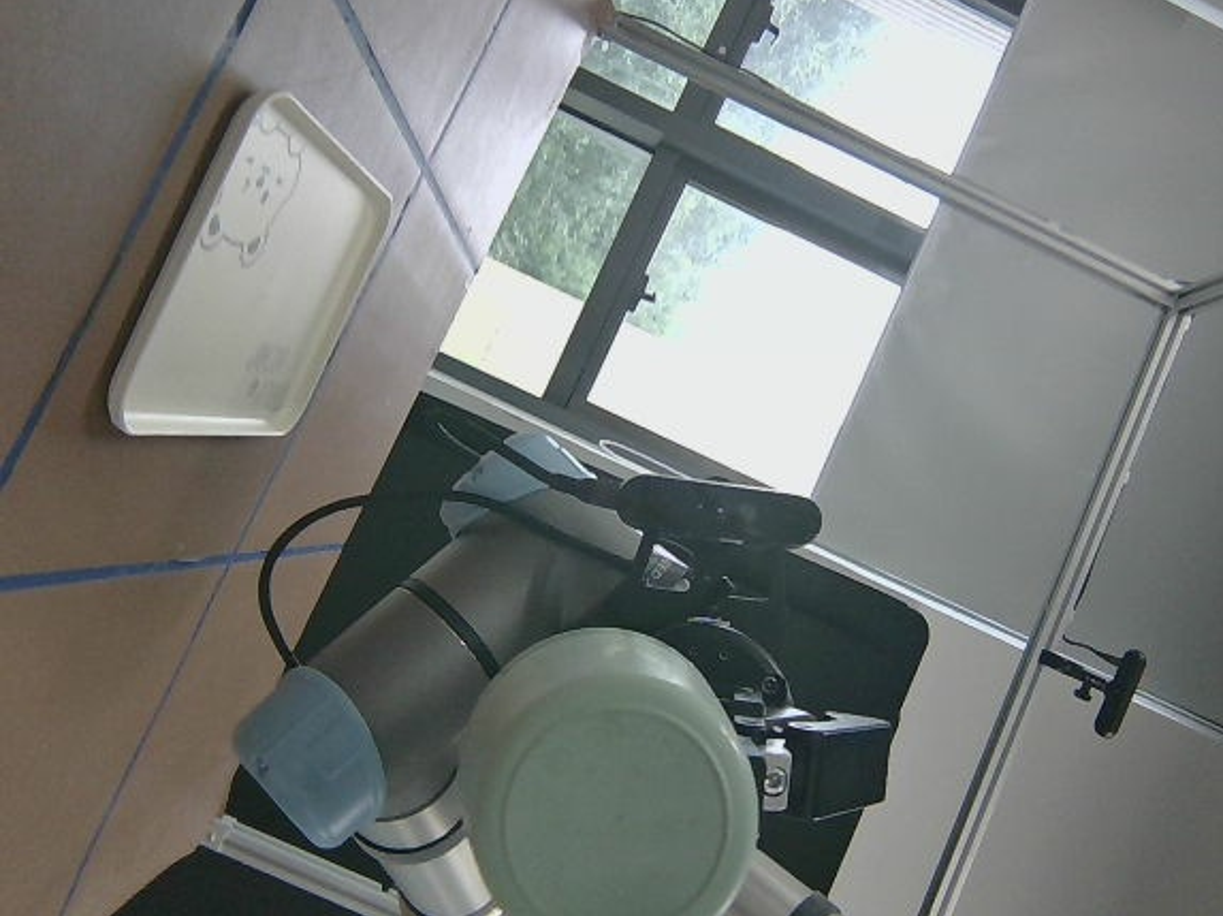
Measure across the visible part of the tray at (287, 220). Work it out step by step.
Physical size ≈ 22.4 cm
Edges: (187, 435), (329, 136)
Size in the image = √((329 − 187)² + (435 − 136)²) = 331 px
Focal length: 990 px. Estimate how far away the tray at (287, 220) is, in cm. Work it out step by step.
Distance from the camera = focal length × physical size / size in the image = 990 × 22.4 / 331 = 67.0 cm
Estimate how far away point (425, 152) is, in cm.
91.5
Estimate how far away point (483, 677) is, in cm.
45.3
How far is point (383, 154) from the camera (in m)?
0.817
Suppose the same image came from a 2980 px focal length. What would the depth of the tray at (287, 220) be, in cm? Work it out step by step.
Distance from the camera = focal length × physical size / size in the image = 2980 × 22.4 / 331 = 201.7 cm
